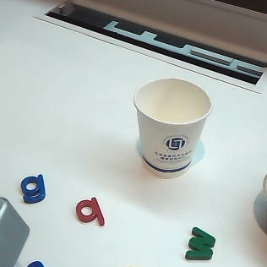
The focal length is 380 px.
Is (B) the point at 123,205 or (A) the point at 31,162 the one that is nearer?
(B) the point at 123,205

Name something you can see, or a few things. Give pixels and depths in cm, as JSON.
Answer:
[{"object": "paper cup", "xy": [173, 128], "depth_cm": 34.8}]

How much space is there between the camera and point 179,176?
1.337 feet

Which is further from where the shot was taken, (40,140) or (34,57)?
(34,57)

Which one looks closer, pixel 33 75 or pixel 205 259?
pixel 205 259

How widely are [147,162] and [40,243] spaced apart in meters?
0.136

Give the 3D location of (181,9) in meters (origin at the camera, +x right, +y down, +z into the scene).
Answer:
(0.078, -0.197, 0.625)

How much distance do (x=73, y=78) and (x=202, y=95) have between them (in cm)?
21.9

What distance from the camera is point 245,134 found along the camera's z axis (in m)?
0.457

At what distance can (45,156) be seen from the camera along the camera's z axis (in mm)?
428

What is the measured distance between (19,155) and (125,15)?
348mm

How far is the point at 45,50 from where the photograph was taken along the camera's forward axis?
0.585 m

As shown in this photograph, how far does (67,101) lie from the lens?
499 millimetres

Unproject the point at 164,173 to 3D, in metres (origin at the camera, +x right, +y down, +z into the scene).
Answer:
(0.033, 0.042, 0.402)

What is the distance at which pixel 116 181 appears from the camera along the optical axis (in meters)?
0.402

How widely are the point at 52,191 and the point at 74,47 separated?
0.279 meters

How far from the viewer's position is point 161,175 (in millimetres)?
404

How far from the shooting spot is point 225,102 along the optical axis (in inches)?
19.75
